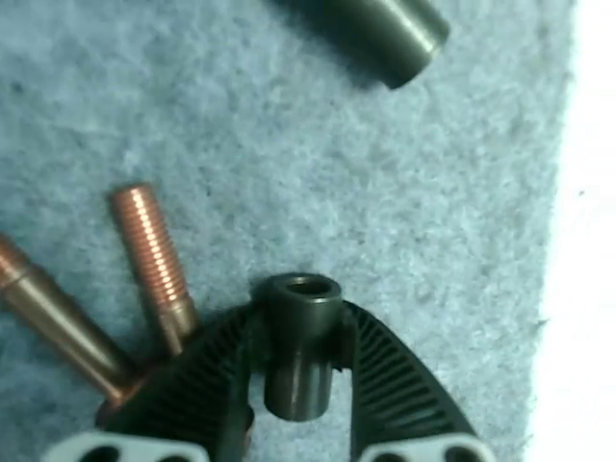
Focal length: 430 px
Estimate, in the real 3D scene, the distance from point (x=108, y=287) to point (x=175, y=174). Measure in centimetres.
3 centimetres
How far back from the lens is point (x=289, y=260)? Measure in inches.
4 inches
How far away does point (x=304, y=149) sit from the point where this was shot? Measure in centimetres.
11 centimetres
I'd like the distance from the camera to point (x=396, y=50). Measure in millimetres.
90 millimetres
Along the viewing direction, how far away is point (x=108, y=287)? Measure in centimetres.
11 centimetres
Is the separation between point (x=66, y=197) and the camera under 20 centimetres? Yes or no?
yes
